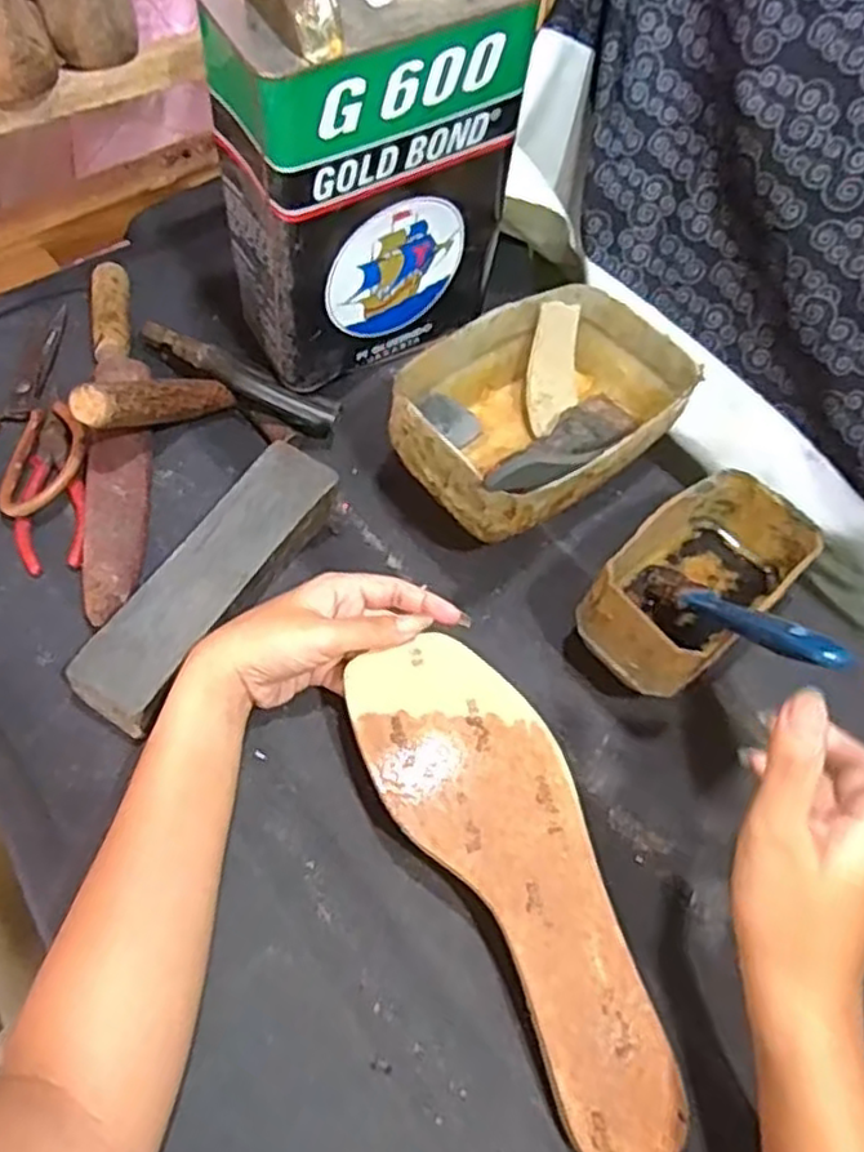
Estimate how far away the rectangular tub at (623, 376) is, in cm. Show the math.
Edges: (425, 492), (657, 327)
Physical span ~ 18.3 cm
Span in the image = sqrt((657 - 425)**2 + (492 - 327)**2) = 285 px
Focal length ~ 820 px
Distance = focal length * physical span / span in the image = 820 * 18.3 / 285 = 52.7 cm
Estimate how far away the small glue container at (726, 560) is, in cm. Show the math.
Edges: (778, 494), (605, 668)
Physical span ~ 13.9 cm
Span in the image = sqrt((778 - 605)**2 + (668 - 494)**2) = 245 px
Distance = focal length * physical span / span in the image = 820 * 13.9 / 245 = 46.5 cm
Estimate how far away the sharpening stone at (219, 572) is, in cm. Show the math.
Edges: (312, 457), (95, 713)
Physical span ~ 19.8 cm
Span in the image = sqrt((312 - 95)**2 + (713 - 457)**2) = 336 px
Distance = focal length * physical span / span in the image = 820 * 19.8 / 336 = 48.3 cm
